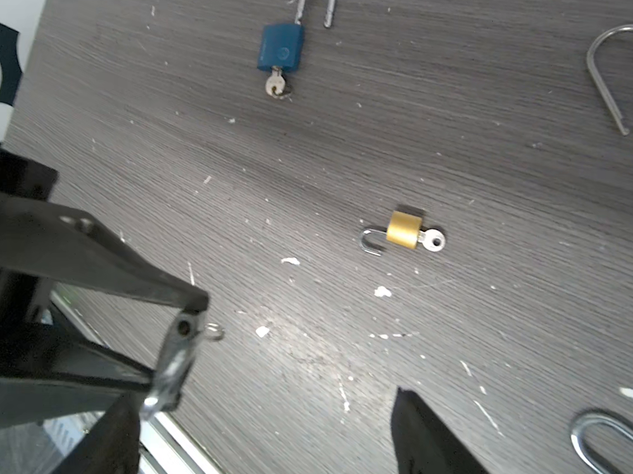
Sideways direction for the smaller brass padlock at (406, 233) to reach alignment with the gripper, in image terms: left.
To get to the spot where the lock at (283, 35) is, the smaller brass padlock at (406, 233) should go, by the camera's axes, 0.081 meters left, 0.151 meters up and 0.064 meters forward.
